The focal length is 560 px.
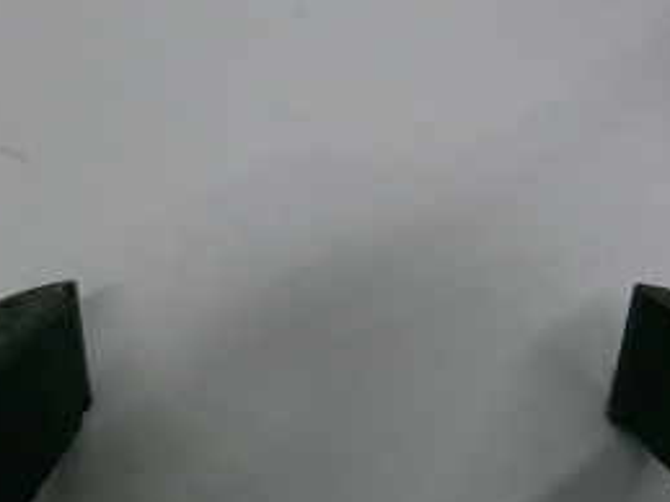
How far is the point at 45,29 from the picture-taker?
0.143m

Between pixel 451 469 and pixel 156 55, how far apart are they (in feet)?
0.383

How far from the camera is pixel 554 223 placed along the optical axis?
0.400ft

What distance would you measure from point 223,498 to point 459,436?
4.3cm

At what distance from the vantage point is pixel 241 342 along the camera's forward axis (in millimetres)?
107

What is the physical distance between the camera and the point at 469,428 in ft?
0.334

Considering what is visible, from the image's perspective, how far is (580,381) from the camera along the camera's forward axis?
10.7cm

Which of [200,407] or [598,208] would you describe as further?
[598,208]

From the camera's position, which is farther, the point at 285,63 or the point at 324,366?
the point at 285,63

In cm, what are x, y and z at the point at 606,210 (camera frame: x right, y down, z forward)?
(5.8, -0.9, 12.4)

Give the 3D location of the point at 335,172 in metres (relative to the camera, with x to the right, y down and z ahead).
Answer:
(0.000, -0.017, 0.126)

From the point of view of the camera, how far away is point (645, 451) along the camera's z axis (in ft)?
0.327

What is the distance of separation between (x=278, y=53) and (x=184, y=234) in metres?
0.055

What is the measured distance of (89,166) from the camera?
12.4 centimetres

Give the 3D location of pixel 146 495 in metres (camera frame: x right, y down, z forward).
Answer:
(-0.033, 0.042, 0.094)

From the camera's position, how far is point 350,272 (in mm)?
115

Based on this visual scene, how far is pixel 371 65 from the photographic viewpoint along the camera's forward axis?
141mm

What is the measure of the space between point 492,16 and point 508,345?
0.292ft

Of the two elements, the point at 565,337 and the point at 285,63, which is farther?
the point at 285,63

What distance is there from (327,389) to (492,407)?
0.030 m
